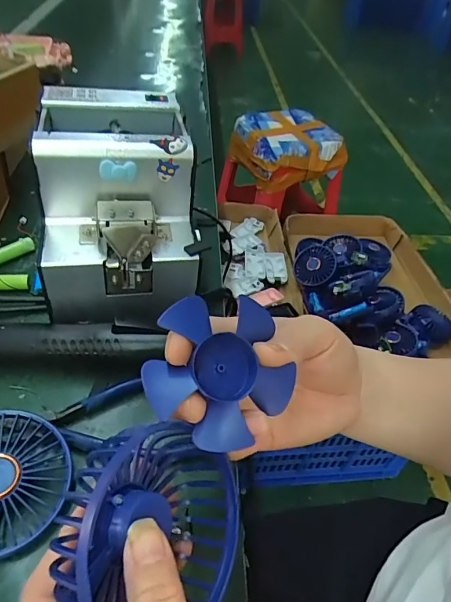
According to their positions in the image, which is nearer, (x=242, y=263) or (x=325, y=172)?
(x=242, y=263)

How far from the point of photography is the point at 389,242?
3.445 feet

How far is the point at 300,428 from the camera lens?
26.2 cm

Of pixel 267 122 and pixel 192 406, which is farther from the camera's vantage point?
pixel 267 122

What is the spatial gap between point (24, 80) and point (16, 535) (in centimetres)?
43.0

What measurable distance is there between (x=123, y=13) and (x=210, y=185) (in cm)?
171.0

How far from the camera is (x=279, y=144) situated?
4.004ft

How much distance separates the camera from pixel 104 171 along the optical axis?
333 mm

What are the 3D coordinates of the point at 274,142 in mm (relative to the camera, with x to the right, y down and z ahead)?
(142, -460, 1235)

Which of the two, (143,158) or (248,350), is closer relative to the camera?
(248,350)

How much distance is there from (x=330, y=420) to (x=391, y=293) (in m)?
0.628

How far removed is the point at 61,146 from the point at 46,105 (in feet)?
0.253

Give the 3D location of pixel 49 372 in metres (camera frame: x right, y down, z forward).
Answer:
(-0.142, 0.057, 0.343)

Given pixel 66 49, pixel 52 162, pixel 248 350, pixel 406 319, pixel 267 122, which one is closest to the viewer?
pixel 248 350

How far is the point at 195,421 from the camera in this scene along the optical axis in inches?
7.57

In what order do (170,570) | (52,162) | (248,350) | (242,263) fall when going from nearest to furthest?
(170,570)
(248,350)
(52,162)
(242,263)

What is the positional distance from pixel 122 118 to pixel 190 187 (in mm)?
101

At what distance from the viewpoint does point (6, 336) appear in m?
0.330

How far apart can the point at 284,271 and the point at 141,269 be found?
61.4 cm

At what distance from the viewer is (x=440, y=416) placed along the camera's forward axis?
1.027ft

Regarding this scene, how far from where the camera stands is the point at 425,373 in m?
0.321

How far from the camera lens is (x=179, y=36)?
3.309 feet

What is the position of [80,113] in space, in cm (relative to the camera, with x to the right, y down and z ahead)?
(-12.9, -16.7, 37.9)
